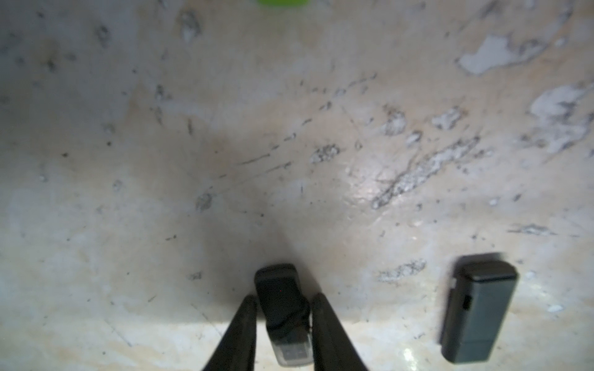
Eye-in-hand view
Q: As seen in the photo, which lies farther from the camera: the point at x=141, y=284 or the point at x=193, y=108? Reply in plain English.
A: Looking at the point at x=141, y=284 and the point at x=193, y=108, the one further back is the point at x=141, y=284.
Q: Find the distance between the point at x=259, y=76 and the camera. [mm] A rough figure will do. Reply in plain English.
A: From where the picture was taken, the point at x=259, y=76 is about 60 mm away.
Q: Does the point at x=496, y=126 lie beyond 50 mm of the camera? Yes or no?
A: yes
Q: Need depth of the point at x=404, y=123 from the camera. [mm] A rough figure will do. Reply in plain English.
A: The point at x=404, y=123 lies at roughly 65 mm from the camera.
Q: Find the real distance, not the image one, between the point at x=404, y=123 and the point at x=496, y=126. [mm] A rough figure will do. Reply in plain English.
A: The estimated distance from the point at x=496, y=126 to the point at x=404, y=123 is 29 mm.
